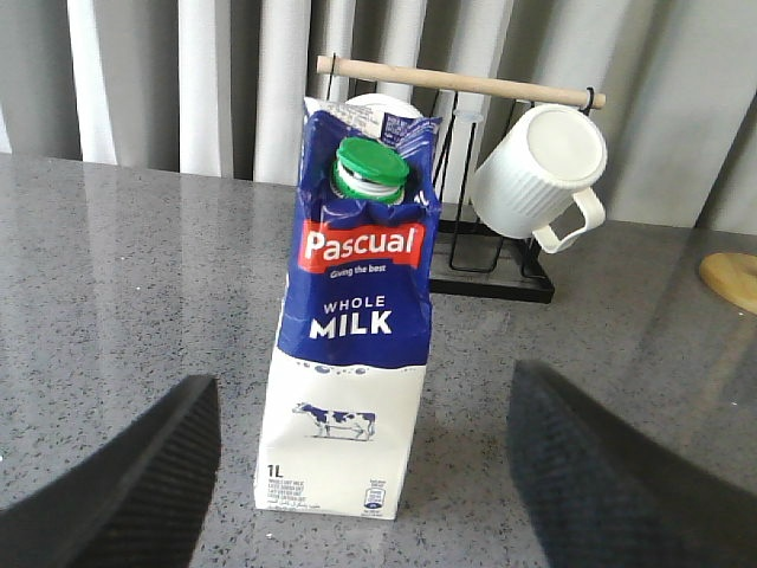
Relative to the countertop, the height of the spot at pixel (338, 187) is 18.1 cm.
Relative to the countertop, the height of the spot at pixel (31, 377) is 0.0 cm.
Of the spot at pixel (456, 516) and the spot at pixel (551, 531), the spot at pixel (551, 531) is higher.
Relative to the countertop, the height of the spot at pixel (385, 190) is 18.4 cm.
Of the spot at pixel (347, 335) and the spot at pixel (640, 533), the spot at pixel (640, 533) is higher.
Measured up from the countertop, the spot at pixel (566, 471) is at 20.4 cm.
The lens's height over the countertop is 27.1 cm.
